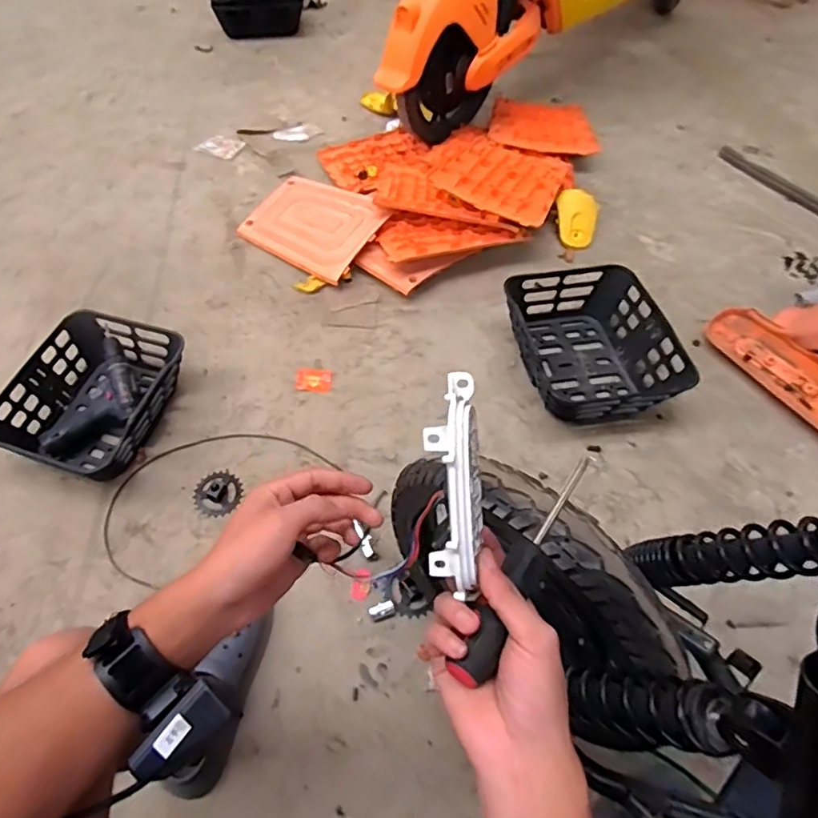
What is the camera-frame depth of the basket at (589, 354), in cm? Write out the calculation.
Edges: (557, 270), (626, 418)
Real size across the line of sight ≈ 32.2 cm
Apparent size = √((626 - 557)² + (418 - 270)²) = 163 px
Focal length ≈ 560 px
Depth = focal length · real size / apparent size = 560 · 32.2 / 163 = 110.6 cm
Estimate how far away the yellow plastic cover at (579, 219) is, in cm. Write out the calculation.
Edges: (577, 188), (577, 250)
Real size across the line of sight ≈ 14.8 cm
Apparent size = 250 - 188 = 62 px
Depth = focal length · real size / apparent size = 560 · 14.8 / 62 = 133.7 cm
